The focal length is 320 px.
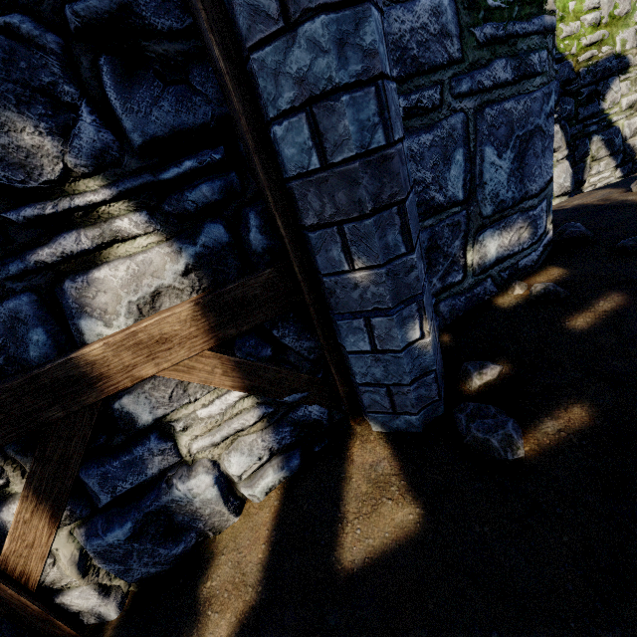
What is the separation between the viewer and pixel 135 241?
1.62 meters

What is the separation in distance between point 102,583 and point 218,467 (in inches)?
38.9

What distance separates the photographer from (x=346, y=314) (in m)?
1.83

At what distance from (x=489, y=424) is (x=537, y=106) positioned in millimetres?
2342

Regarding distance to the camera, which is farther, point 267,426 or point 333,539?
point 267,426

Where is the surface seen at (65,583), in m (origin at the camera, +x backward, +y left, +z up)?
(-1.89, 1.50, -1.57)

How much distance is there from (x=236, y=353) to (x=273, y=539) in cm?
116

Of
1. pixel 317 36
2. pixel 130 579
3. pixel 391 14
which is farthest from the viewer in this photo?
pixel 130 579

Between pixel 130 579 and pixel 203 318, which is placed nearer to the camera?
pixel 203 318

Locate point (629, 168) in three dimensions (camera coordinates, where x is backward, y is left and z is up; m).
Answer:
(-6.07, -5.93, 2.85)

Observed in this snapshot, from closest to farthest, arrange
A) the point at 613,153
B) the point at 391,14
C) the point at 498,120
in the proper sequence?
the point at 391,14 → the point at 498,120 → the point at 613,153

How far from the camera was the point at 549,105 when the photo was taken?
2.56 metres

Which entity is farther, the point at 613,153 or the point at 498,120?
the point at 613,153

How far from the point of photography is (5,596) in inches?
67.4

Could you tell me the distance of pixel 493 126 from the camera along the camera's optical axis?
7.38ft

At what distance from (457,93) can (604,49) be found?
5844 millimetres

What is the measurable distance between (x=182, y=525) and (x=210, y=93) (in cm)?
246

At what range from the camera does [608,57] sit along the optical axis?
5316mm

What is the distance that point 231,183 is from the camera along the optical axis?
1.64 meters

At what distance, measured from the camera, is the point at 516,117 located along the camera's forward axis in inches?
90.7

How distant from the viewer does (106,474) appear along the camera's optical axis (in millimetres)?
1814

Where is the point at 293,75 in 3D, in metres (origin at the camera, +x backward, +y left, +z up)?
(-1.25, 0.10, 0.96)

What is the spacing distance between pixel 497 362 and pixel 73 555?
2886 mm
